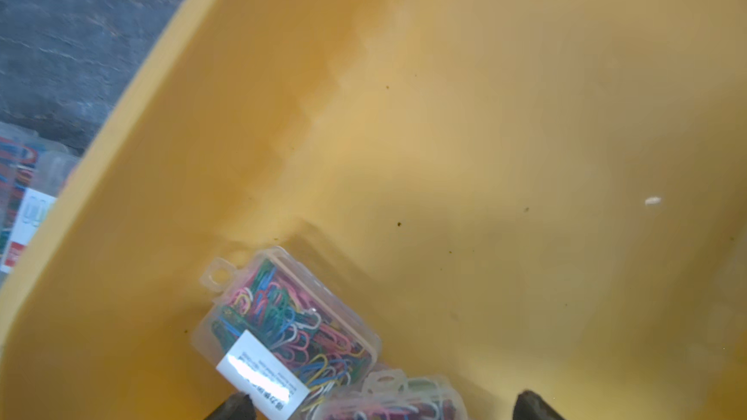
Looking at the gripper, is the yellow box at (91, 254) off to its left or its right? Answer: left
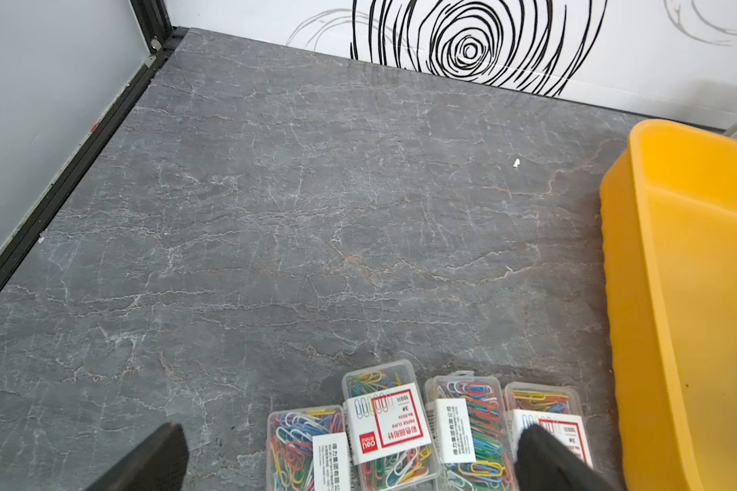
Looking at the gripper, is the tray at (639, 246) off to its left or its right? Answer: right
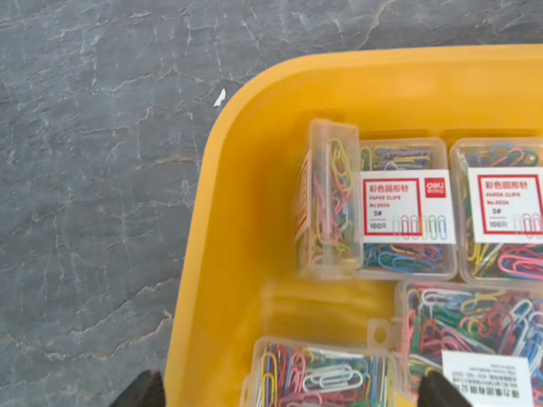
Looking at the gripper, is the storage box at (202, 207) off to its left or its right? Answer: left
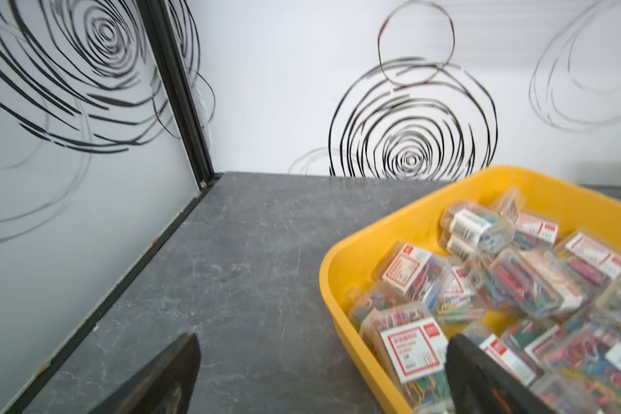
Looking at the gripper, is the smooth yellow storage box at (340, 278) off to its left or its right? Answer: right
